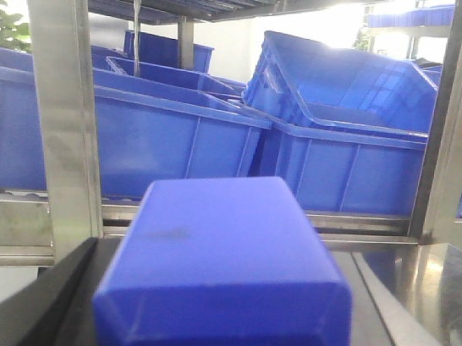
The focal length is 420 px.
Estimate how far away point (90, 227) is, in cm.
55.8
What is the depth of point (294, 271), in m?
0.070
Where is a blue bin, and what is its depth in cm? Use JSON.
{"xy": [224, 296], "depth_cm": 6.8}
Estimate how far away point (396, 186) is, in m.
0.803
